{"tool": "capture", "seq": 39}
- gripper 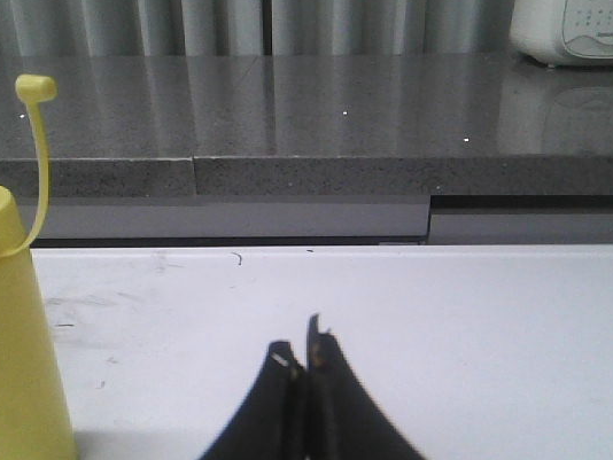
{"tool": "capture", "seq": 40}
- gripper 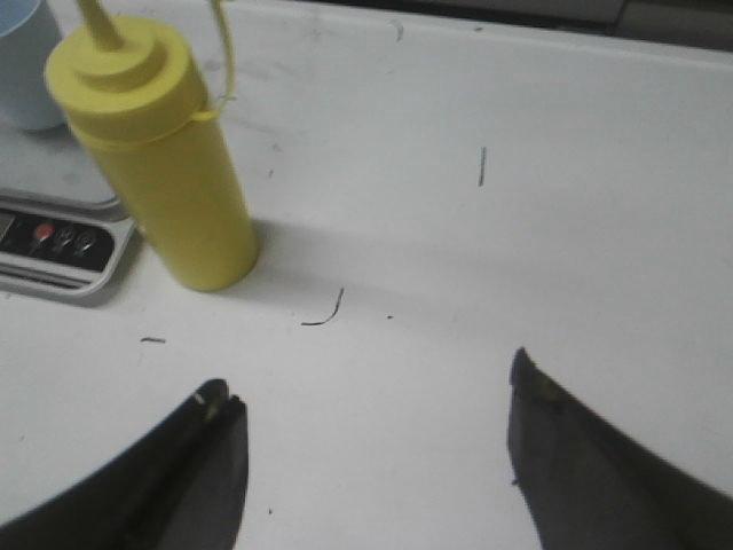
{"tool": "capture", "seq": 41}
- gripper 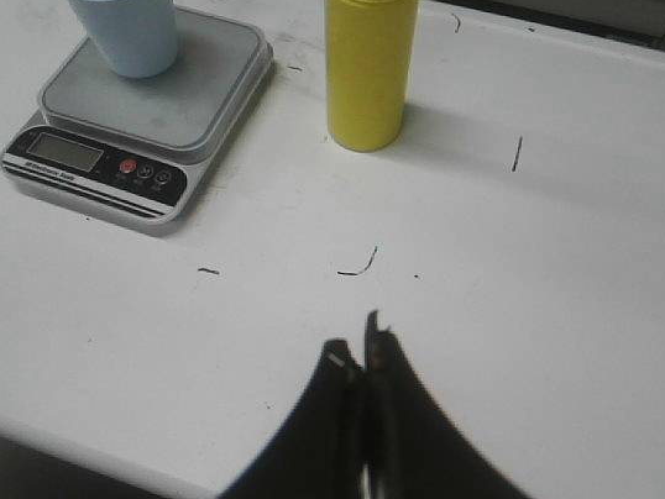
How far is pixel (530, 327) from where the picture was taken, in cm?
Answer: 41.8 cm
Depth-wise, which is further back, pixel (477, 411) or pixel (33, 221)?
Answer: pixel (33, 221)
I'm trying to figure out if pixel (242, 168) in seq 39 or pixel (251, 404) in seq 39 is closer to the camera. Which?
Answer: pixel (251, 404) in seq 39
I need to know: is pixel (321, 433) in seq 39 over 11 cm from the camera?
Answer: no
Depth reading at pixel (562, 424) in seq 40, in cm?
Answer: 8.9 cm
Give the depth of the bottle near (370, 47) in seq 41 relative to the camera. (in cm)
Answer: 39.7 cm
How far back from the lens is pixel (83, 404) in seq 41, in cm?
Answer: 39.3 cm
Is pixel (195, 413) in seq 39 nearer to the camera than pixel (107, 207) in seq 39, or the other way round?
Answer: pixel (195, 413) in seq 39
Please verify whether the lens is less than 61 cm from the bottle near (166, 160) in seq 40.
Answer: yes
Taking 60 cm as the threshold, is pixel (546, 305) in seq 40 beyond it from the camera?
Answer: no
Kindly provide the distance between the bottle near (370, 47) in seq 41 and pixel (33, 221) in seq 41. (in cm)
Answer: 27.7 cm
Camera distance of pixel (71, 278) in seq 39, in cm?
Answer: 51.1 cm
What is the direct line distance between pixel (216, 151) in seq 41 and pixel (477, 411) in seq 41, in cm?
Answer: 26.8 cm
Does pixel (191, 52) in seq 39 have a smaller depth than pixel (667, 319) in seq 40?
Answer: no
